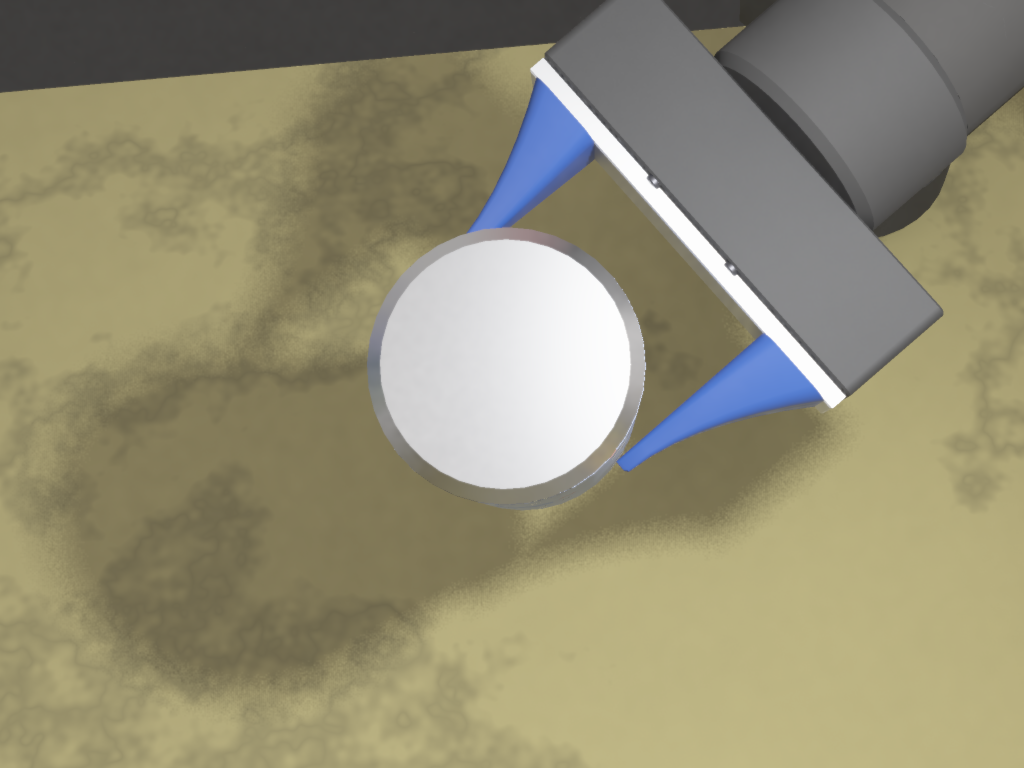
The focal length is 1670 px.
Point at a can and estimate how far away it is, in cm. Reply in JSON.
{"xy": [507, 368], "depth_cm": 43.8}
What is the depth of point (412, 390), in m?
0.44
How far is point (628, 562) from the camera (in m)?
0.71
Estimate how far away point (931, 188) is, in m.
0.78
